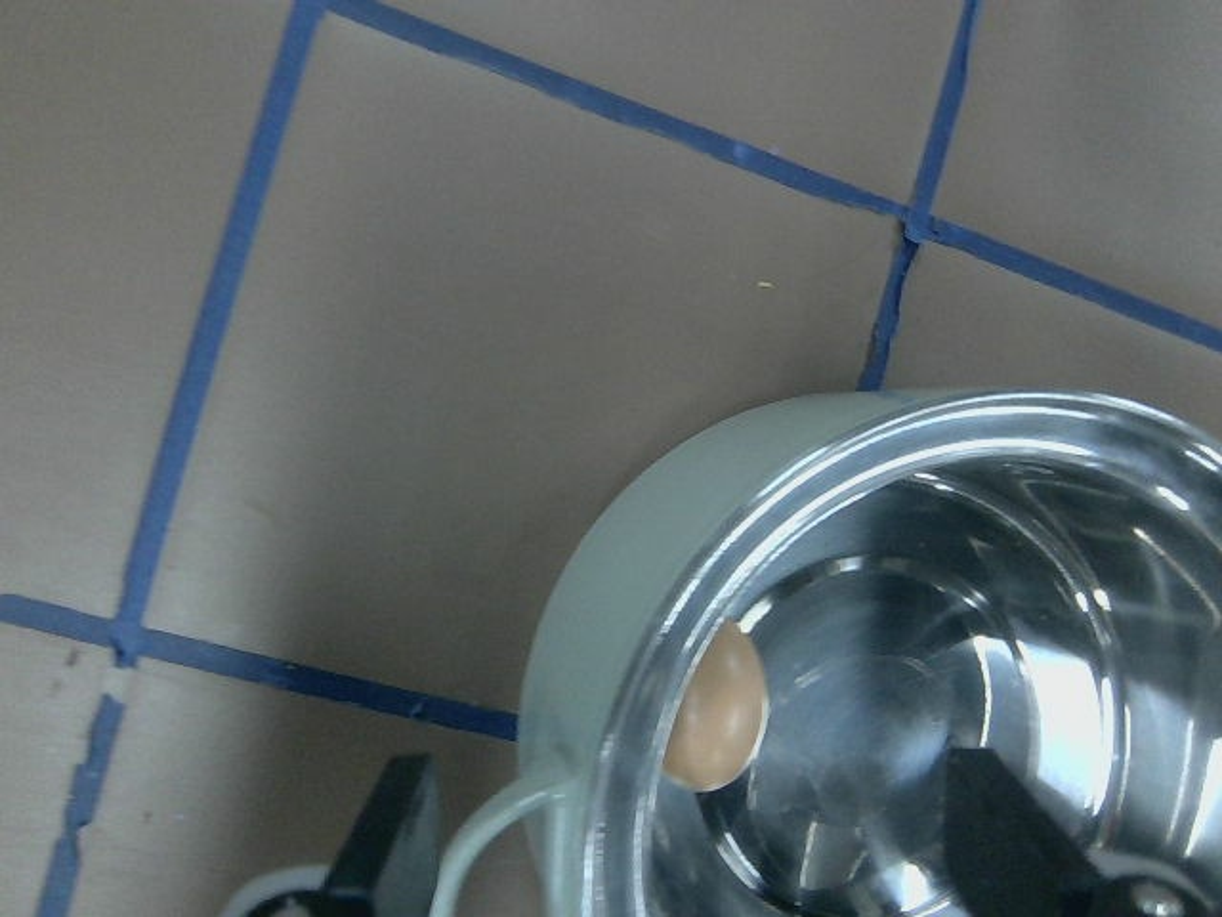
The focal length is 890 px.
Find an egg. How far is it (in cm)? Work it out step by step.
Position in the image: (722, 707)
Opposite edges: (698, 789), (748, 638)
Size in pixels = sqrt((748 - 698)^2 + (789 - 638)^2) = 159 px
Real size: about 4.9 cm
Distance = focal length * real size / size in pixels = 890 * 4.9 / 159 = 27.4 cm
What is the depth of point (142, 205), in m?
0.307
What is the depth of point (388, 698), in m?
0.323
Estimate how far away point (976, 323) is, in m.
0.367
